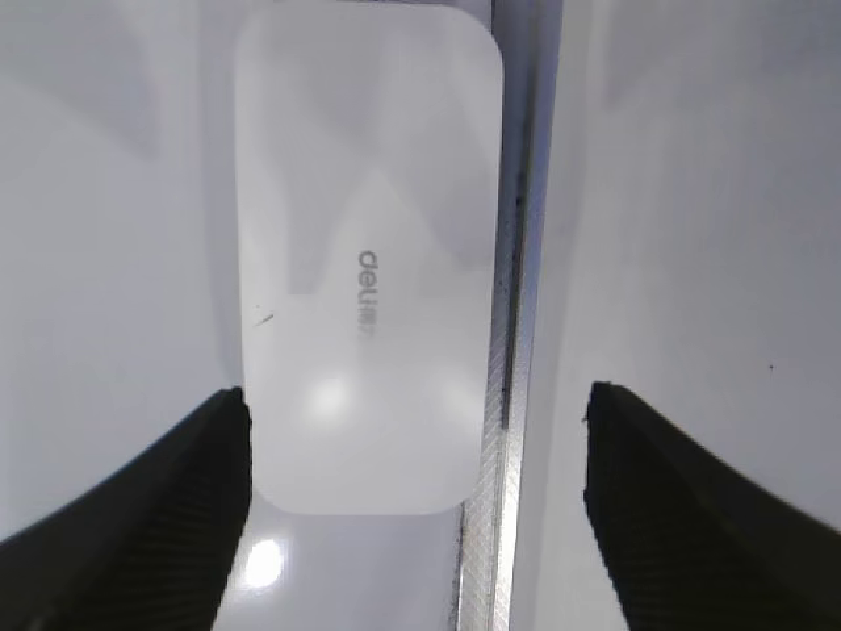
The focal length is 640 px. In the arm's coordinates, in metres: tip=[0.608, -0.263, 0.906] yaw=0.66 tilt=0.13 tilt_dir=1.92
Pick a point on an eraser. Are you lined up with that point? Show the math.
Eraser: pixel (368, 263)
Spot straight below the gripper: (404, 322)
Error right in the picture ≈ -0.010 m
Error up in the picture ≈ 0.017 m
Picture right, in the arm's axes = (cos(yaw), sin(yaw)) = (cos(0.66), sin(0.66)) = (0.790, 0.613)
Picture up, in the arm's axes = (-sin(yaw), cos(yaw)) = (-0.613, 0.790)
Move = error right × picture right + error up × picture up = -0.010 × (0.790, 0.613) + 0.017 × (-0.613, 0.790) = (-0.018, 0.007) m
New position = tip + move = (0.608, -0.263) + (-0.018, 0.007) = (0.590, -0.256) m
Distance to move = √((-0.018)² + 0.007²) = 0.019 m
Lined up (within 0.02 m)? 0.019 < 0.02, so yes
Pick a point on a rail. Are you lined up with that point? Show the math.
Rail: pixel (519, 263)
Spot straight below the gripper: (404, 322)
Error right in the picture ≈ 0.037 m
Error up in the picture ≈ 0.010 m
Picture right, in the arm's axes = (cos(yaw), sin(yaw)) = (cos(0.66), sin(0.66)) = (0.790, 0.613)
Picture up, in the arm's axes = (-sin(yaw), cos(yaw)) = (-0.613, 0.790)
Move = error right × picture right + error up × picture up = 0.037 × (0.790, 0.613) + 0.010 × (-0.613, 0.790) = (0.023, 0.031) m
New position = tip + move = (0.608, -0.263) + (0.023, 0.031) = (0.631, -0.232) m
Distance to move = √(0.023² + 0.031²) = 0.039 m
Lined up (within 0.02 m)? 0.039 ≥ 0.02, so no
